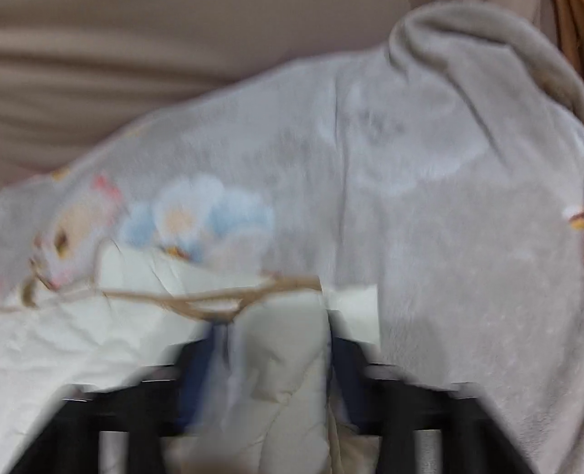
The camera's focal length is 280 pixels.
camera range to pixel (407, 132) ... 9.4 in
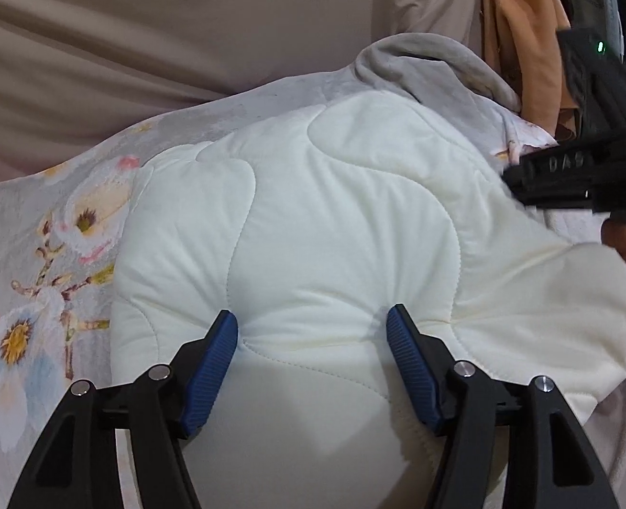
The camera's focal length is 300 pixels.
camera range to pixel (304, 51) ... 18.7 in
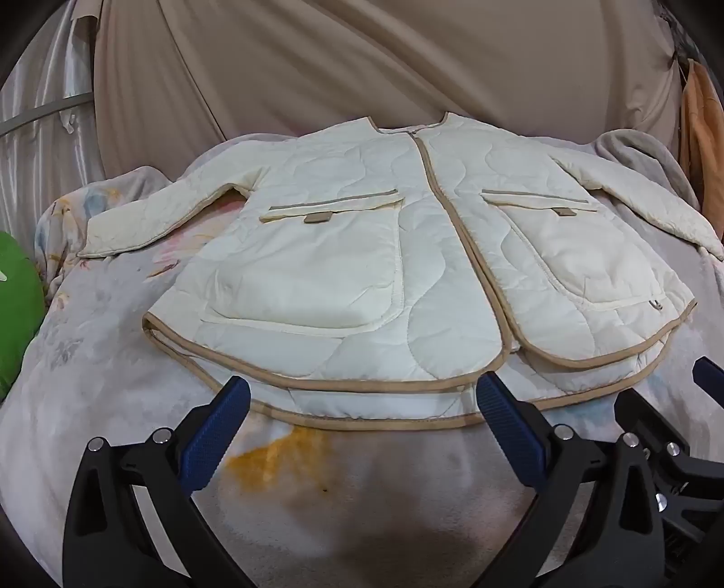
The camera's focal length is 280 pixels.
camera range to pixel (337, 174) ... 14.2 in
